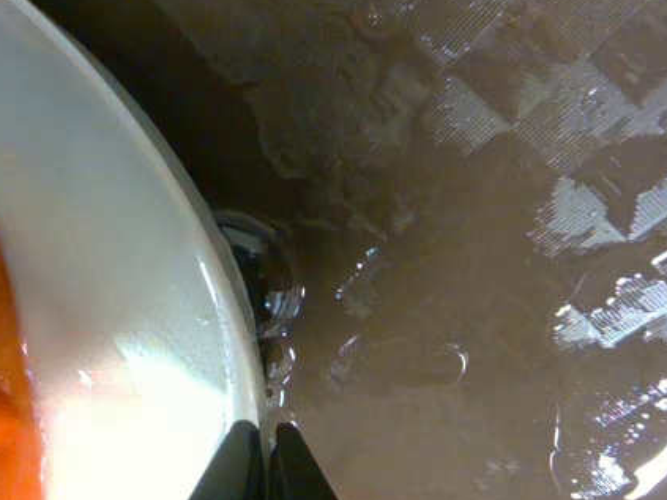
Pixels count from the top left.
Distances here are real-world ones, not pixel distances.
the point at (642, 81) → the point at (514, 448) length = 6.5 centimeters
the point at (372, 52) → the point at (666, 259) length = 5.5 centimeters
the point at (502, 445) → the point at (243, 494) length = 5.6 centimeters
the point at (372, 52) camera distance = 8.1 centimeters
the point at (502, 445) depth from viewpoint = 10.1 centimeters
